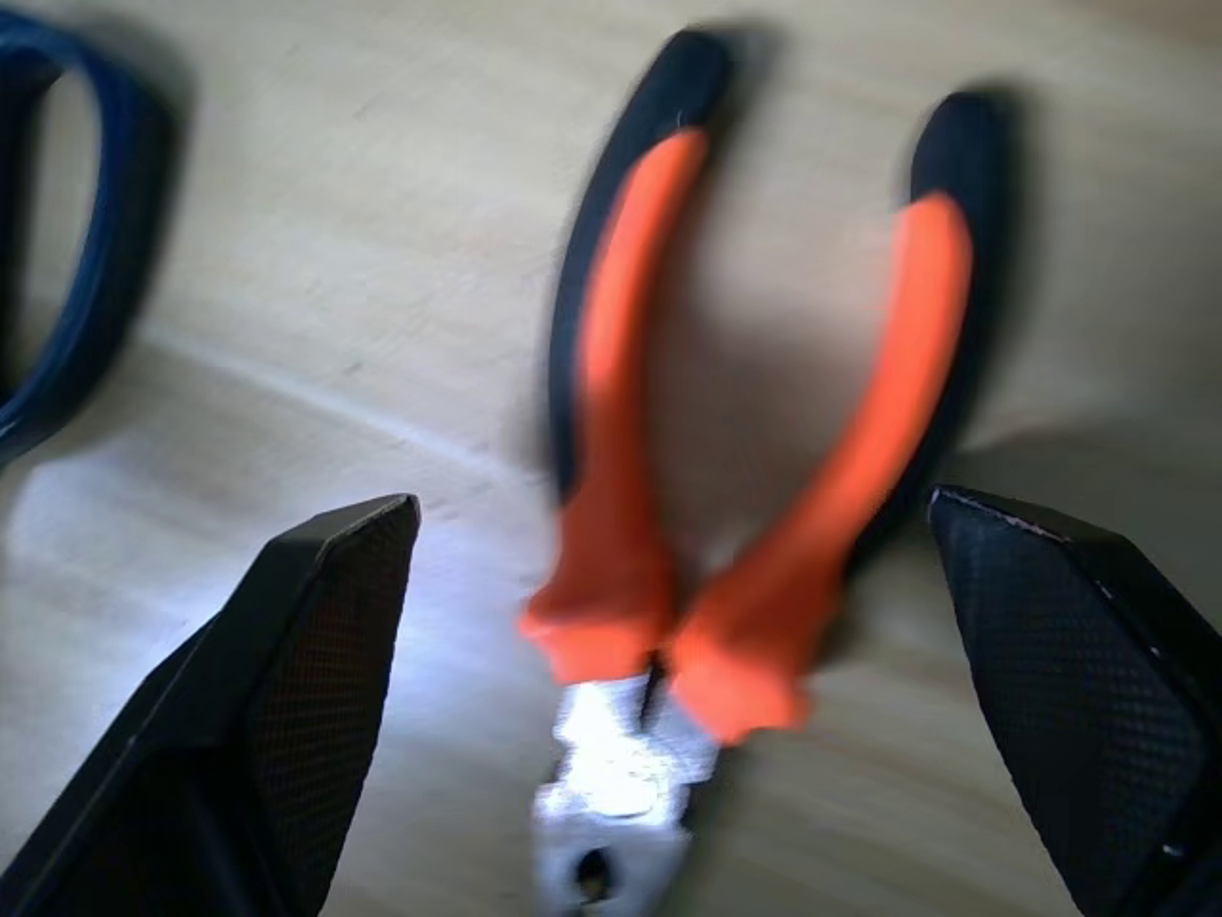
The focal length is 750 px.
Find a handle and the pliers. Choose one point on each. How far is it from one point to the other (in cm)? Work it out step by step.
Handle: pixel (600, 619), depth ≈ 10.5 cm
Pliers: pixel (669, 688), depth ≈ 10.8 cm
Gap across the image ≈ 1.4 cm
Depth gap = 10.8 − 10.5 = 0.3 cm
Distance = √(gap across the image² + depth gap²) = √(1.4² + 0.3²) = 1.4 cm
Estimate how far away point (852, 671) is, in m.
0.107
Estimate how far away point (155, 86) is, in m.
0.129
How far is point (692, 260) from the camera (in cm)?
11.3
